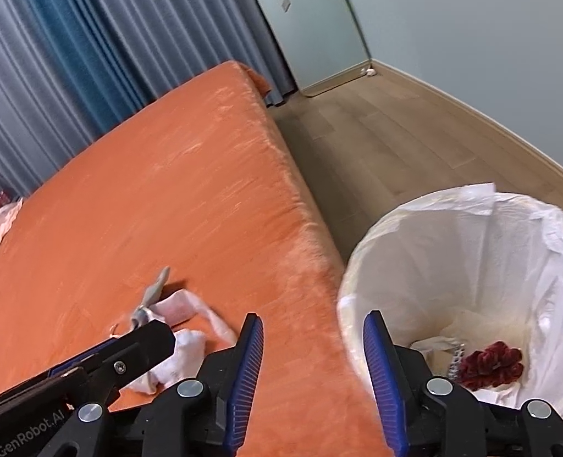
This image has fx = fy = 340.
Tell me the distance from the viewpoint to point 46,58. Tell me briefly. The distance between the lens and point 46,58 is 148.3 cm.
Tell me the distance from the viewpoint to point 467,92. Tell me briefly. The distance between the lens and point 467,92 is 111.9 cm.
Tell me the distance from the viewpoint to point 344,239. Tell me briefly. The distance between the lens and point 344,239 is 105.4 cm.
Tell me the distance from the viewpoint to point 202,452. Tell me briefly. The distance between the lens and point 202,452 is 6.7 cm.
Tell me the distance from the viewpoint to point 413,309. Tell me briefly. The distance between the lens and point 413,309 is 40.2 cm.
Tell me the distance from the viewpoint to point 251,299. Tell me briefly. The distance between the lens and point 251,299 is 37.8 cm.
